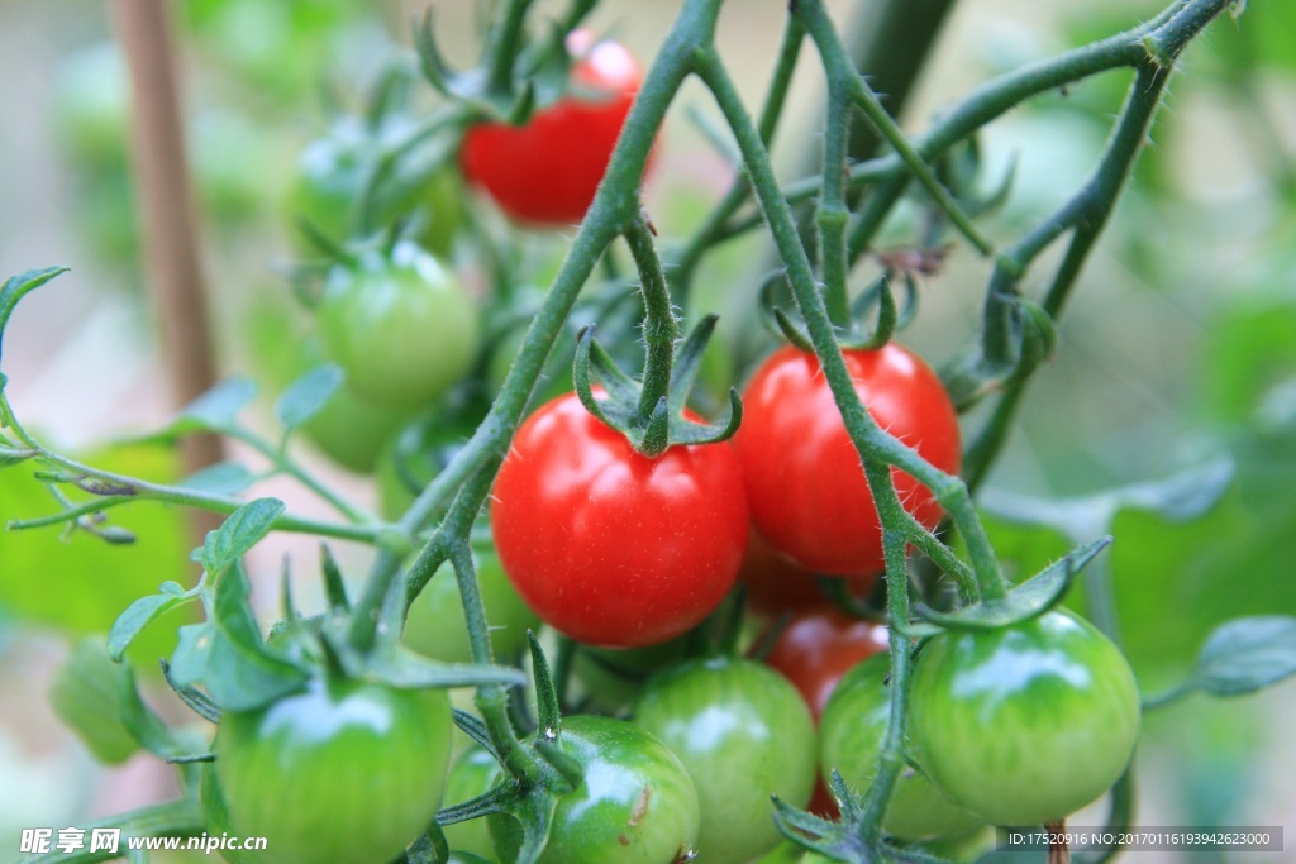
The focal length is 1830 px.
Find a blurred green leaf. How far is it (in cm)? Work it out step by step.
Position in the image: (238, 534)
Edges: (203, 566), (277, 499)
Size in the image = sqrt((277 - 203)**2 + (566 - 499)**2) = 100 px
True size ~ 1.1 cm
Depth = focal length * true size / size in the image = 1830 * 1.1 / 100 = 20.1 cm
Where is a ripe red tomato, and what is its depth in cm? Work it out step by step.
Position in the image: (615, 528)
Edges: (496, 478), (733, 580)
Size in the image = sqrt((733 - 496)**2 + (580 - 478)**2) = 258 px
True size ~ 3.2 cm
Depth = focal length * true size / size in the image = 1830 * 3.2 / 258 = 22.7 cm
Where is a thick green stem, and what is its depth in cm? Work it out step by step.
Position in the image: (653, 319)
Edges: (641, 215), (646, 423)
Size in the image = sqrt((646 - 641)**2 + (423 - 215)**2) = 208 px
True size ~ 2.4 cm
Depth = focal length * true size / size in the image = 1830 * 2.4 / 208 = 21.1 cm
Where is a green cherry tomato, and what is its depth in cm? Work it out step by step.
Position in the image: (1024, 717)
Edges: (910, 728), (1138, 707)
Size in the image = sqrt((1138 - 910)**2 + (728 - 707)**2) = 229 px
True size ~ 2.5 cm
Depth = focal length * true size / size in the image = 1830 * 2.5 / 229 = 20.0 cm
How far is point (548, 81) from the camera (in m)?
0.287
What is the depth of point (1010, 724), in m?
0.199
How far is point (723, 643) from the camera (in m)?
0.248
